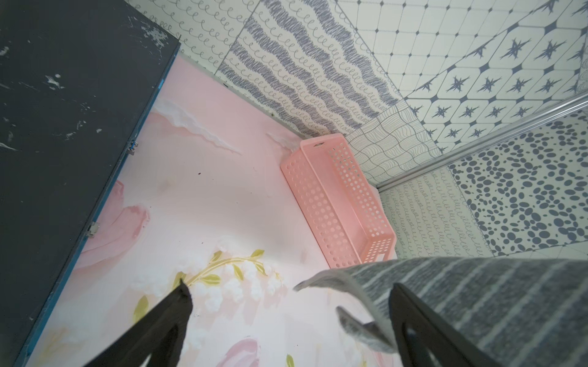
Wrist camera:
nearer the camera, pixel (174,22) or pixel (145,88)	Pixel (145,88).
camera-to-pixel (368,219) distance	639mm.
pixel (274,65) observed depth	481mm.
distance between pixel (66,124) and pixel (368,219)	659mm.
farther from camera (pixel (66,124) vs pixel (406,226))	Pixel (406,226).
